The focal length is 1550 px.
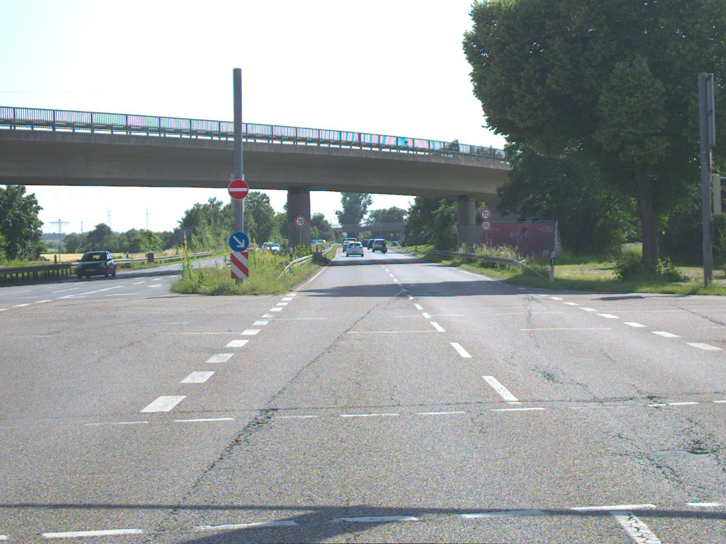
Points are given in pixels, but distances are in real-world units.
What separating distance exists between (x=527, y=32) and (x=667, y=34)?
4.77 metres

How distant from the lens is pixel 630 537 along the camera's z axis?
8.07m

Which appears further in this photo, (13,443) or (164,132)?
(164,132)

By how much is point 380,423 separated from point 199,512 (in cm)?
450

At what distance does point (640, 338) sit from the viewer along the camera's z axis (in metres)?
24.0

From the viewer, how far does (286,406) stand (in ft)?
47.1

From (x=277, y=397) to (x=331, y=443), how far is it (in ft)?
11.7

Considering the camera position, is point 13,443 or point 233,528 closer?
point 233,528

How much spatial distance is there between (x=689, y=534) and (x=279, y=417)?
19.5 feet

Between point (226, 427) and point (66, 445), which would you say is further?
point (226, 427)

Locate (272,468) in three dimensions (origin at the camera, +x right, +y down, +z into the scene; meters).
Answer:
(-0.61, 1.31, 10.43)

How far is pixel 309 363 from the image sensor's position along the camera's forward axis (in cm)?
1960

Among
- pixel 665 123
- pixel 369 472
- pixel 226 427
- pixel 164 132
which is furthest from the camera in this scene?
pixel 164 132

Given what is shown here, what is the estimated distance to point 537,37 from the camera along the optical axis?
53977 millimetres

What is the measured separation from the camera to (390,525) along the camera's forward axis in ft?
27.4

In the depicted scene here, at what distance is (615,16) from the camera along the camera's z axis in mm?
52716

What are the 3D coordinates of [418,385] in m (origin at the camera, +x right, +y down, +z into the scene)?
(0.58, 1.19, 16.40)

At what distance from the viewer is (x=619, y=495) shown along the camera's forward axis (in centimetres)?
933

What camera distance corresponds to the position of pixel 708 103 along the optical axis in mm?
51251

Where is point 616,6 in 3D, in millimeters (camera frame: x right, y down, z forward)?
(8634, -9009, 52879)

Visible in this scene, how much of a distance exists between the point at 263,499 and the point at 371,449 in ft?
7.72

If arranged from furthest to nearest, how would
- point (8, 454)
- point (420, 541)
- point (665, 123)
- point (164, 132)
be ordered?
point (164, 132) > point (665, 123) > point (8, 454) > point (420, 541)

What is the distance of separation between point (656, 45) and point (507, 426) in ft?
140
